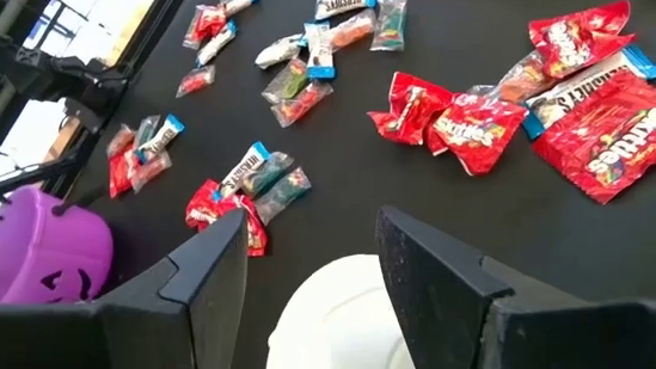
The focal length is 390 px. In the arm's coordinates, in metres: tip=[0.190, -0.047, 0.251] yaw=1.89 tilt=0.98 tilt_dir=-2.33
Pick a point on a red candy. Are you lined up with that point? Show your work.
Red candy: at (477, 125)
Spot straight below the gripper: (486, 301)
Offset right in the picture ≈ 0.027 m, after correcting for the viewing angle (in raw pixels, the point is left of the landing spot)
Offset up in the picture ≈ 0.142 m
Picture right, in the arm's axes = (cos(yaw), sin(yaw)) = (cos(1.89), sin(1.89)) = (-0.314, 0.949)
Picture up, in the arm's axes = (-sin(yaw), cos(yaw)) = (-0.949, -0.314)
Move = offset right × picture right + offset up × picture up = 0.027 × (-0.314, 0.949) + 0.142 × (-0.949, -0.314) = (-0.143, -0.019) m
Goal = tip + move = (0.190, -0.047) + (-0.143, -0.019) = (0.047, -0.066) m
Distance to move = √((-0.143)² + (-0.019)²) = 0.144 m
Lined up (within 0.02 m)? 0.144 ≥ 0.02, so no
